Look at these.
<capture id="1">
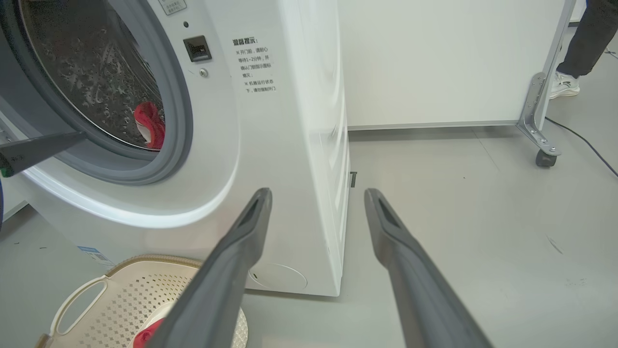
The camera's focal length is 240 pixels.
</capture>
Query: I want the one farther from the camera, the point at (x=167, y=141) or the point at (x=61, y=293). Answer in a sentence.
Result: Looking at the point at (x=167, y=141) and the point at (x=61, y=293), the one further back is the point at (x=61, y=293).
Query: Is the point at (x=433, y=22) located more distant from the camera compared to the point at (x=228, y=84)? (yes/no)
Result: Yes.
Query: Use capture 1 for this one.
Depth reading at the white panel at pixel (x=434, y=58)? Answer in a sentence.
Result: The white panel at pixel (x=434, y=58) lies at roughly 666 mm from the camera.
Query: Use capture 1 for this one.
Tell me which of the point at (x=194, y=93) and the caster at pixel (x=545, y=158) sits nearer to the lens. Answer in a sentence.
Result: Looking at the point at (x=194, y=93) and the caster at pixel (x=545, y=158), the camera sits closer to the point at (x=194, y=93).
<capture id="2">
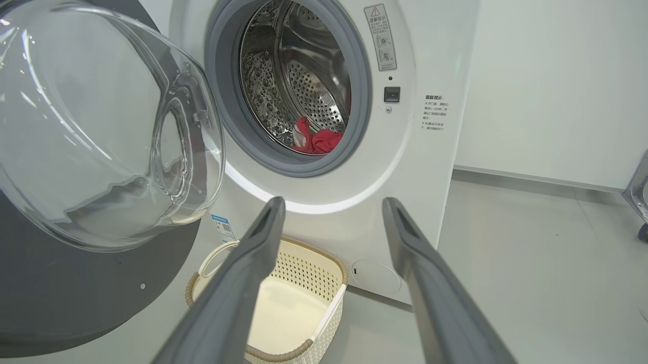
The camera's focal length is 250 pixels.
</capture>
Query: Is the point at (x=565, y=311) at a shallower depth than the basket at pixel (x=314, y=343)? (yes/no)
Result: No.
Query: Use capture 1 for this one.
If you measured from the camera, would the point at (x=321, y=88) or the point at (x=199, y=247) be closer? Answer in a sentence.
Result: From the camera's viewpoint, the closer of the point at (x=321, y=88) and the point at (x=199, y=247) is the point at (x=321, y=88).
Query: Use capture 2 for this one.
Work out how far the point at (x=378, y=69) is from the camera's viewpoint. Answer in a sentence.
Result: Seen from the camera, the point at (x=378, y=69) lies at a depth of 320 mm.
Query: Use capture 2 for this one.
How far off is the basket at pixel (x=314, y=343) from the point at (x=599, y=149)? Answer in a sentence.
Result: Measured point to point, the point at (x=599, y=149) and the basket at pixel (x=314, y=343) are 964 mm apart.
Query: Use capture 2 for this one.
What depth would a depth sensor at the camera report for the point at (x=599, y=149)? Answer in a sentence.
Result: The point at (x=599, y=149) is at a depth of 689 mm.
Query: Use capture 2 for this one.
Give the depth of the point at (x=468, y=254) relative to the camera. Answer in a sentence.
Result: The camera sees the point at (x=468, y=254) at a depth of 649 mm.
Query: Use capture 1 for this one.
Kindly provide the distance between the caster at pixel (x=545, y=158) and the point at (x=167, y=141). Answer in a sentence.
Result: The distance of the caster at pixel (x=545, y=158) from the point at (x=167, y=141) is about 890 mm.
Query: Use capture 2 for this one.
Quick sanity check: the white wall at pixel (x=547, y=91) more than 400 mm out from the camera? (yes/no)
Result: Yes.
